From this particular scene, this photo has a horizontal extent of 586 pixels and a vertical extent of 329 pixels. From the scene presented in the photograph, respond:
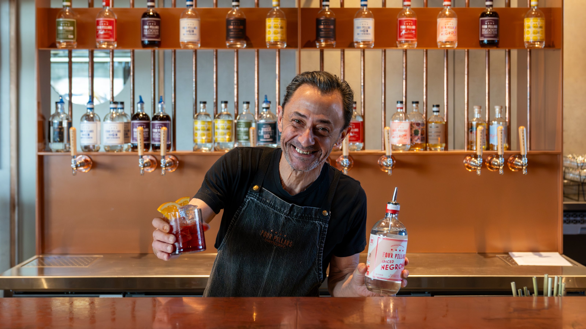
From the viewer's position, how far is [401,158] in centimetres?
260

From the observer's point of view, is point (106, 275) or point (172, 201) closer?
point (106, 275)

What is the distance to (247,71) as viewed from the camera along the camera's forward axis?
3855 millimetres

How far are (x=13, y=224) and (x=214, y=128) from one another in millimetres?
1581

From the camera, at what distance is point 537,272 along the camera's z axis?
225 cm

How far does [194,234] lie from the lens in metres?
1.22

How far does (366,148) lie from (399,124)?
1.36 m

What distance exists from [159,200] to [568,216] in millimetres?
2467

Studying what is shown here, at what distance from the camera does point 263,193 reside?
1580mm

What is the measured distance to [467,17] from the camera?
2.60 meters

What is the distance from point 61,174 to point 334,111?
71.5 inches

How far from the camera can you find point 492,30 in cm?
249

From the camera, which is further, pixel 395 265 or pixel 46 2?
pixel 46 2

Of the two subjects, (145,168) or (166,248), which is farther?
(145,168)

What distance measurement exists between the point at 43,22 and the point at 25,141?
0.94 metres

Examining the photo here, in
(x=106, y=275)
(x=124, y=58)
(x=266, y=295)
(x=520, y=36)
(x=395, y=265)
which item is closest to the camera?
(x=395, y=265)

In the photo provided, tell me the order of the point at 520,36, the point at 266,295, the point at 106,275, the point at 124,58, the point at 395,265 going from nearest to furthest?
1. the point at 395,265
2. the point at 266,295
3. the point at 106,275
4. the point at 520,36
5. the point at 124,58

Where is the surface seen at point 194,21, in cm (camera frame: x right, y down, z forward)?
(-49, -71, 247)

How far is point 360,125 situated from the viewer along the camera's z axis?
2.56 metres

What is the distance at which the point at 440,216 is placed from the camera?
2641 mm

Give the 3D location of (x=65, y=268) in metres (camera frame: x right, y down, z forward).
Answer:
(-1.05, 0.48, 2.30)

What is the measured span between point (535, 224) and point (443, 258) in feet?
1.85

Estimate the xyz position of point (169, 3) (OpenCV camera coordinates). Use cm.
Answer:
(-94, -122, 378)
